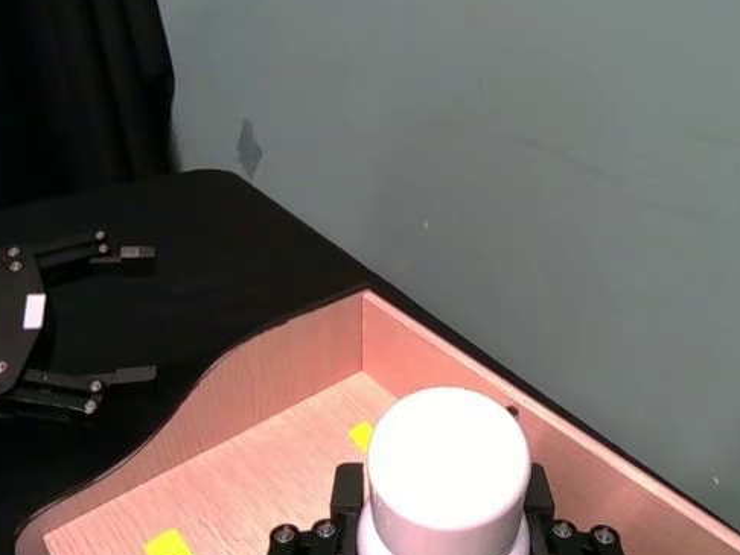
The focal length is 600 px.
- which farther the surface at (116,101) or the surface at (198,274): The surface at (116,101).
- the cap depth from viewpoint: 0.121 m.
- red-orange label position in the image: Not found.
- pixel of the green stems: Not in frame.
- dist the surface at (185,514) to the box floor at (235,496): 0.022 m.
